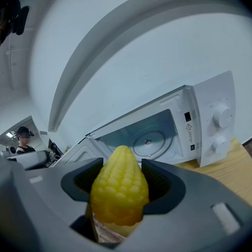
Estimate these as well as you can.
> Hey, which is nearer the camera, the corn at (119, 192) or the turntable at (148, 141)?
the corn
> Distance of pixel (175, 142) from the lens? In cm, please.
26.5 centimeters
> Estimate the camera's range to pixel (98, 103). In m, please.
0.637 meters
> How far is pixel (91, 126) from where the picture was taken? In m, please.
0.837 meters
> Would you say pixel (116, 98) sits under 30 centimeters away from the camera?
no
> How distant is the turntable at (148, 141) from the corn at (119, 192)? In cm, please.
34.2 centimeters
